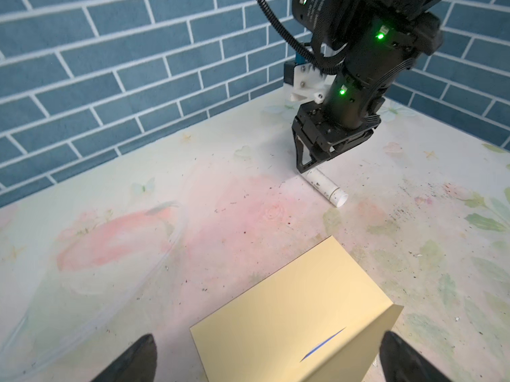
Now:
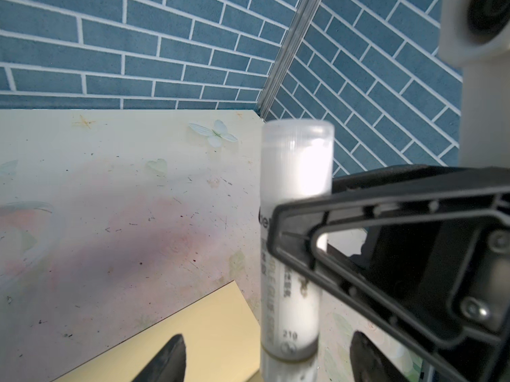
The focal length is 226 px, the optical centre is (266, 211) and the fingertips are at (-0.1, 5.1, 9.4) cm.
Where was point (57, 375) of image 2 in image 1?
[203, 316]
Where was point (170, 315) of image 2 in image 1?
[277, 271]
